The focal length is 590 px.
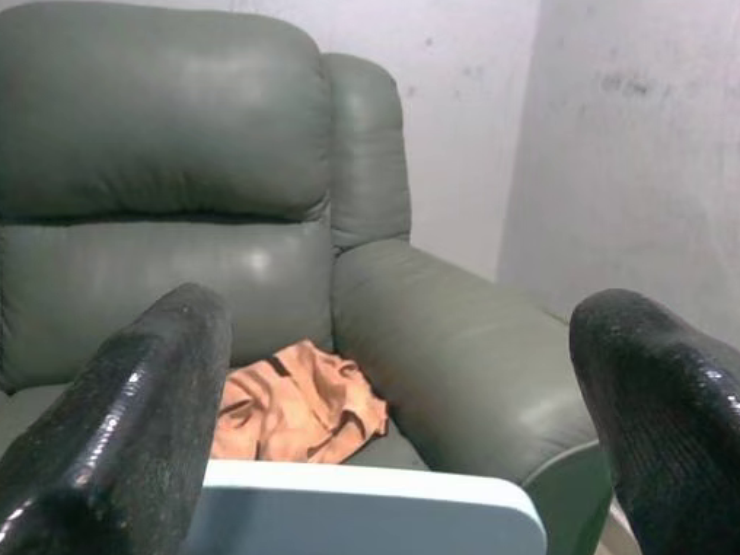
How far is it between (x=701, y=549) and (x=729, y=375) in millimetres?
20

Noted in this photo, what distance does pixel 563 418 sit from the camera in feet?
2.080

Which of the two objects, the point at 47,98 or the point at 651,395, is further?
the point at 47,98

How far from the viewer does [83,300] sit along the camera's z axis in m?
0.889

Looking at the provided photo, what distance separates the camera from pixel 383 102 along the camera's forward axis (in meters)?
1.125

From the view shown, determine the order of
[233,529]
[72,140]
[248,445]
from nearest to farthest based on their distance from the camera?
[233,529] < [248,445] < [72,140]

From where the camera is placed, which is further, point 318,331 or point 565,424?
point 318,331

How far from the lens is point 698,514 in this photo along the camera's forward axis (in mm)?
67

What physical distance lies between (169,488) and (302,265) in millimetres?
934

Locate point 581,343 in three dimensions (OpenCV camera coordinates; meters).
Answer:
(0.035, 0.011, 0.099)

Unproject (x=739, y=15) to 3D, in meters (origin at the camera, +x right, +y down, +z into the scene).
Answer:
(0.550, -0.391, 0.887)

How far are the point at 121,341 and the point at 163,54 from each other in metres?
0.969

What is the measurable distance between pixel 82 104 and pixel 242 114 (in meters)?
0.241

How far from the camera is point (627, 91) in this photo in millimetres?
1088

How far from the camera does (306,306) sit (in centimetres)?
98.6

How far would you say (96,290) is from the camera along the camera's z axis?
2.939 ft

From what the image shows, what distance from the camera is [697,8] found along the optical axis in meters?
0.951

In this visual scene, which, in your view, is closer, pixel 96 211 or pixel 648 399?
pixel 648 399

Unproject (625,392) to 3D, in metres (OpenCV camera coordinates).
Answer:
(0.036, 0.016, 0.082)

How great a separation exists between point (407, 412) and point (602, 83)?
0.777m

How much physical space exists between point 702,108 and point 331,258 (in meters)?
0.651

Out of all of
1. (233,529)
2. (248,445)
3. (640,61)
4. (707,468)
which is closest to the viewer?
(707,468)

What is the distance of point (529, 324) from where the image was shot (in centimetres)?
81.0
